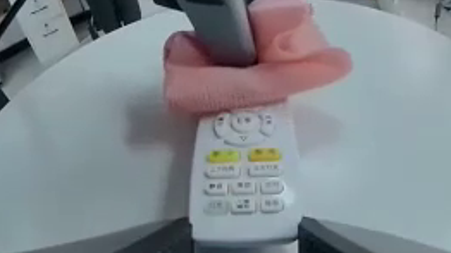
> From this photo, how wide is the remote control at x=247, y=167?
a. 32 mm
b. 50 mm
b. 50 mm
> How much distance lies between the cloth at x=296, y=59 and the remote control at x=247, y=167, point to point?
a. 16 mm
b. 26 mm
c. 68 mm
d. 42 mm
c. 68 mm
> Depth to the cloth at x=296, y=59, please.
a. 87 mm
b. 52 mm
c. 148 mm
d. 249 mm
c. 148 mm
